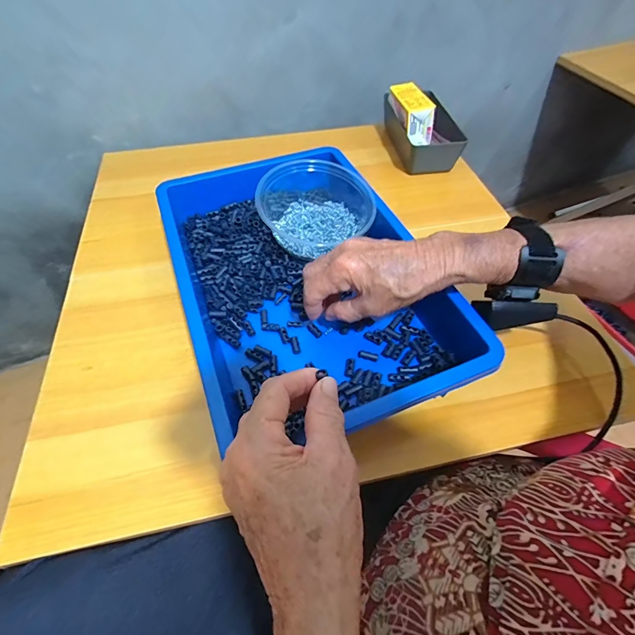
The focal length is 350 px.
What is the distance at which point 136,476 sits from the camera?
301mm

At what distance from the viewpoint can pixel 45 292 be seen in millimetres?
772

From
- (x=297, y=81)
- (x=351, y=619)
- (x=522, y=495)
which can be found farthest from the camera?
(x=297, y=81)

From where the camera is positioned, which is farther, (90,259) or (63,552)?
(90,259)

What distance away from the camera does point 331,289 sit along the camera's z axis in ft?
1.010

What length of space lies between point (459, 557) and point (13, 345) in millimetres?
1057

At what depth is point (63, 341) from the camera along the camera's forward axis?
378mm

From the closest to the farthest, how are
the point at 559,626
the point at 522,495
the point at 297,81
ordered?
the point at 559,626
the point at 522,495
the point at 297,81

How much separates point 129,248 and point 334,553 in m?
0.442

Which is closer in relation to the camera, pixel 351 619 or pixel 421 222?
pixel 351 619

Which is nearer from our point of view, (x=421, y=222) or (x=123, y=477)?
(x=123, y=477)

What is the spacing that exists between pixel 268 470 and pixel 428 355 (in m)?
0.232

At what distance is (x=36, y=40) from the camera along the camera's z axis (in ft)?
1.540

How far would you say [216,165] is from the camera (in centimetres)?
57.5

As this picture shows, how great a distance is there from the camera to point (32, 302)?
78.4cm

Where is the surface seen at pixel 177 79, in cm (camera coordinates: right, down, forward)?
(-22.7, -38.6, 56.3)

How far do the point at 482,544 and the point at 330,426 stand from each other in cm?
15.9

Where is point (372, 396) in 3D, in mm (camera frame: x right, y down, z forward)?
(52, 75, 328)

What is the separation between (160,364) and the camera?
362mm

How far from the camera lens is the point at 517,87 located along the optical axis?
920mm

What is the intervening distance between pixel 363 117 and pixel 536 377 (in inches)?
24.40

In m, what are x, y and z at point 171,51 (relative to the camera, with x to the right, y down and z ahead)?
(-0.225, -0.411, 0.535)

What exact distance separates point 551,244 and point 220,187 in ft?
1.238
